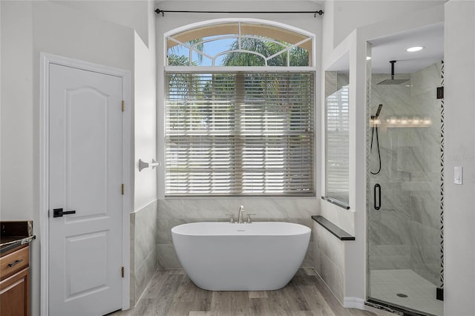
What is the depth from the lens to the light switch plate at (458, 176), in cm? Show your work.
Edges: (458, 166), (458, 184)
True size across the view ~ 11.7 cm
Size in the image = 184 - 166 = 18 px
Focal length ~ 320 px
Depth = focal length * true size / size in the image = 320 * 11.7 / 18 = 208.0 cm
